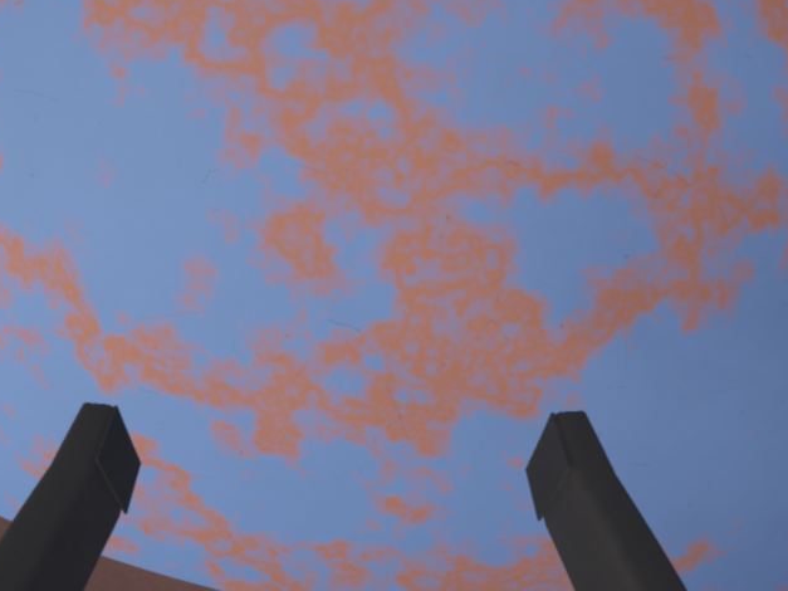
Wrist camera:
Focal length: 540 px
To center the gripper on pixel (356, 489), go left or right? Right.
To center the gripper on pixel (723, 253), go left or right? Right.
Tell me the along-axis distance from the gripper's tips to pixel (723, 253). 104 millimeters.
